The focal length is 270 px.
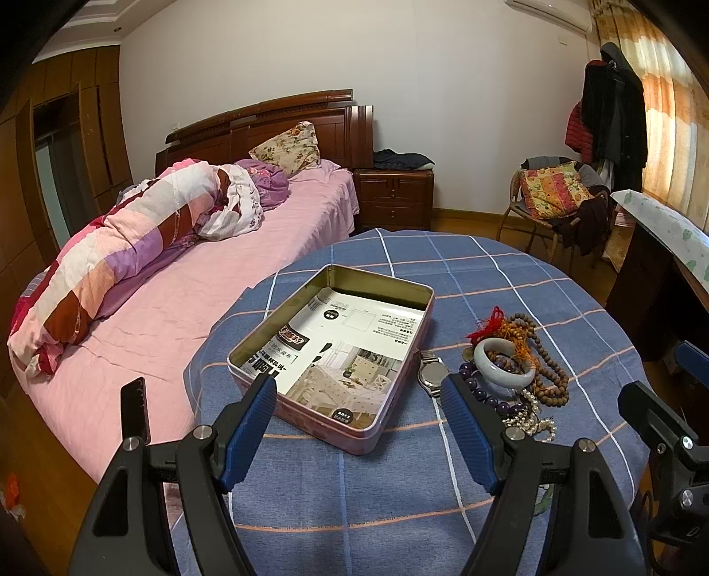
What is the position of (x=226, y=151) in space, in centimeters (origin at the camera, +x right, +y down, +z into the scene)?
(-103.7, -122.6, 173.3)

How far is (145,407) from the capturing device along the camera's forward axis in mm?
375

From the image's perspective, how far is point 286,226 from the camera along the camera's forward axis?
1002 mm

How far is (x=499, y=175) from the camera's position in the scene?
1840mm

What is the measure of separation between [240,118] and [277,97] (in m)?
0.336

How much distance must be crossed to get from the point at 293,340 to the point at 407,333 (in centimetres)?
13.4

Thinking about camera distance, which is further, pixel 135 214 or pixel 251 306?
pixel 135 214

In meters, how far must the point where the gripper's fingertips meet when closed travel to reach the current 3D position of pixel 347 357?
0.165

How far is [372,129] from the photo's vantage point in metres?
1.585

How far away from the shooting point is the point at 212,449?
6.4 cm

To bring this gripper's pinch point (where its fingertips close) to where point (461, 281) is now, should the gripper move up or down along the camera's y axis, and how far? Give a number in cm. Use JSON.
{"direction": "up", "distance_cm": 7.3}

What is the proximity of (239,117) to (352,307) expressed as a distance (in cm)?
217.6

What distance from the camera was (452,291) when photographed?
0.381 metres

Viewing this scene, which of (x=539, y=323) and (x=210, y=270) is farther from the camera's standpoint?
(x=210, y=270)

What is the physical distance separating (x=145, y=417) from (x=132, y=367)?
0.534ft

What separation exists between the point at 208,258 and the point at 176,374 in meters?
0.494

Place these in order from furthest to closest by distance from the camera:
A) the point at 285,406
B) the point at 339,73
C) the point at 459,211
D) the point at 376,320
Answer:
the point at 459,211
the point at 339,73
the point at 376,320
the point at 285,406

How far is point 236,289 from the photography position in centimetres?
66.9

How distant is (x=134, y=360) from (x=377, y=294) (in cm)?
57.3

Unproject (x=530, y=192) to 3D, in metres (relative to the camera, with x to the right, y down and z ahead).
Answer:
(0.984, -0.646, 1.230)

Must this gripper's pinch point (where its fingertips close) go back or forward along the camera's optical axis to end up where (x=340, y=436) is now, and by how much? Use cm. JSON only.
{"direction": "forward", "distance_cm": 6.2}

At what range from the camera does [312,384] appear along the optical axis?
26.5 centimetres

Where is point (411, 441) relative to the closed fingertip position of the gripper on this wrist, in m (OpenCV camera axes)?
(0.048, 0.084, 0.086)

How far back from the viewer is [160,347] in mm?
502

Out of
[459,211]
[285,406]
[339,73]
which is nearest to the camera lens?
[285,406]

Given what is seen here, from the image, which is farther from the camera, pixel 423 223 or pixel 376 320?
pixel 423 223

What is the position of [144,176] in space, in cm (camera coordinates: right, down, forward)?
(-235.6, -143.9, 206.4)
